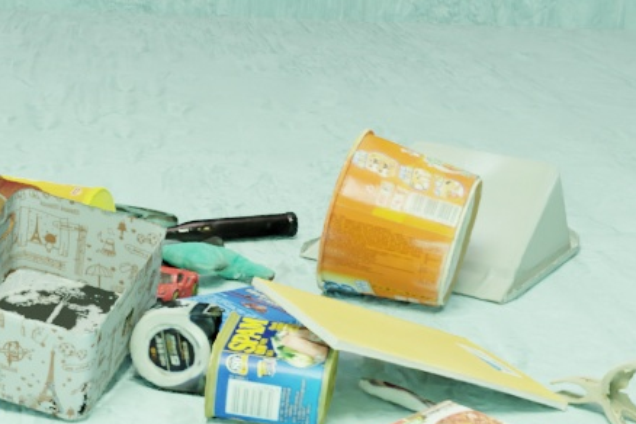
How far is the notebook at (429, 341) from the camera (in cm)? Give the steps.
Opposite edges: (253, 282), (566, 407)
True size ≈ 25.1 cm
Size in the image = √((566 - 253)² + (407 - 282)²) = 337 px
Focal length ≈ 1330 px
Distance = focal length · true size / size in the image = 1330 · 25.1 / 337 = 99.1 cm
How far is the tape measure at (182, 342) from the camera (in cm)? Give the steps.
Opposite edges: (132, 334), (217, 334)
True size ≈ 6.3 cm
Size in the image = 217 - 132 = 85 px
Distance = focal length · true size / size in the image = 1330 · 6.3 / 85 = 98.6 cm
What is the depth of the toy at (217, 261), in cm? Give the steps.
Opposite edges: (161, 257), (273, 271)
True size ≈ 10.3 cm
Size in the image = √((273 - 161)² + (271 - 257)²) = 113 px
Distance = focal length · true size / size in the image = 1330 · 10.3 / 113 = 121.2 cm
